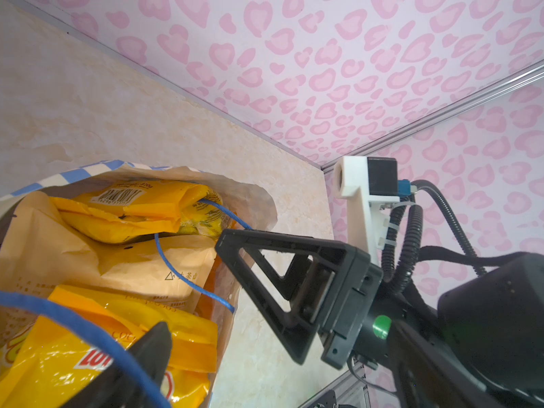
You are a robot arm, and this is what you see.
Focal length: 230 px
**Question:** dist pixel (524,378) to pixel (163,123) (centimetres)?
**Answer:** about 59.4 cm

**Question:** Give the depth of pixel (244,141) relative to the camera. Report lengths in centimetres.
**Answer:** about 68.6 cm

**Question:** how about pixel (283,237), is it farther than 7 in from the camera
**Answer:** nope

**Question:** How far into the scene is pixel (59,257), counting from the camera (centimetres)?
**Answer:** about 18.0 cm

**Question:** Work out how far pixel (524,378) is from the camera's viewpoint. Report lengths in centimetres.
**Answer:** about 11.5 cm

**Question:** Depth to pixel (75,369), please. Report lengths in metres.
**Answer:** about 0.145 m

